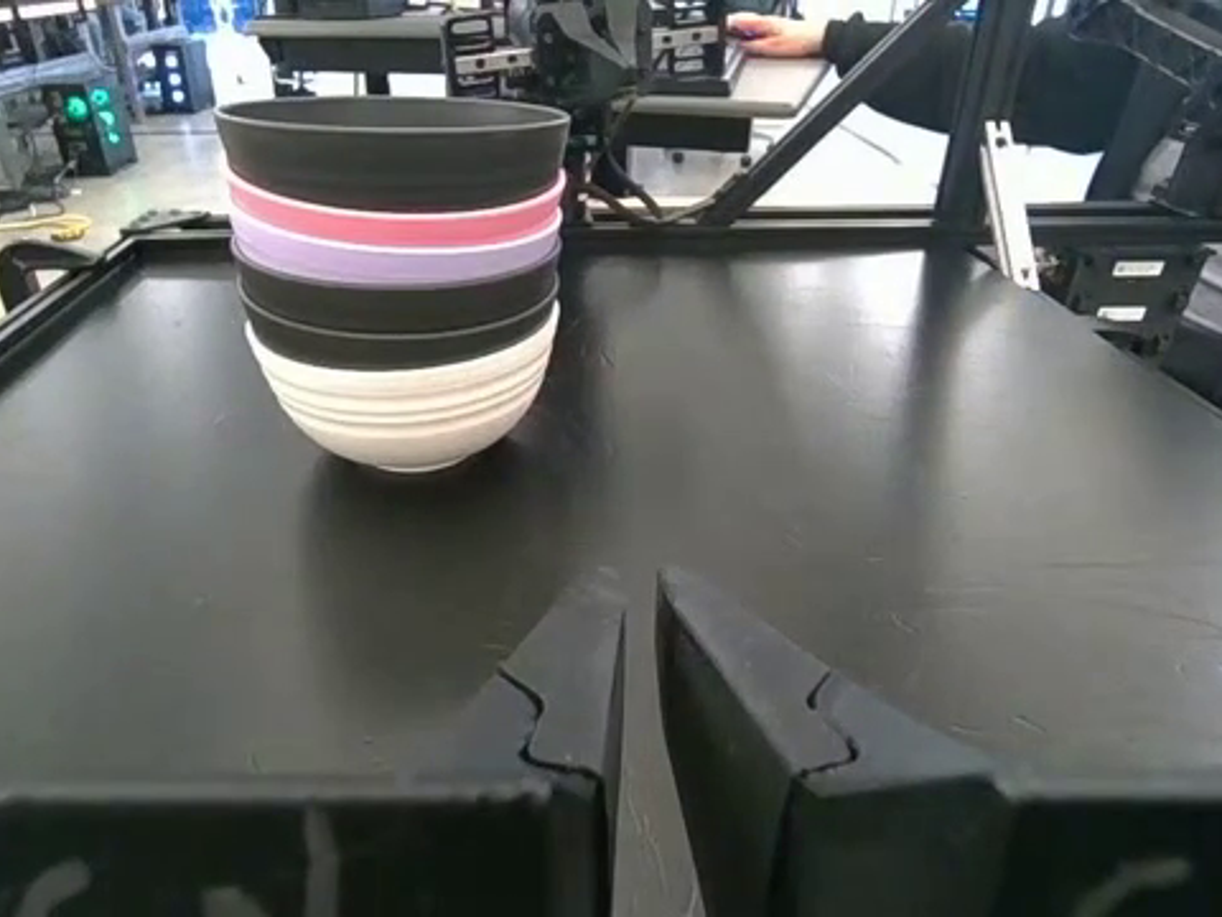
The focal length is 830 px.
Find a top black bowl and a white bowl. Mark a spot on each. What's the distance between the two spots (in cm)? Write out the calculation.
Top black bowl: at (362, 154), depth ~ 30.0 cm
White bowl: at (400, 419), depth ~ 34.8 cm
Offset across the image ~ 9.4 cm
Depth offset = 34.8 - 30.0 = 4.8 cm
Distance = sqrt(offset across the image**2 + depth offset**2) = sqrt(9.4**2 + 4.8**2) = 10.6 cm
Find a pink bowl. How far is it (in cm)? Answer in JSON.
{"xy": [367, 227], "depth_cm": 31.1}
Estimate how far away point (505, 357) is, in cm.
35.6
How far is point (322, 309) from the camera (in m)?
0.328
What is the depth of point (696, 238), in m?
0.733
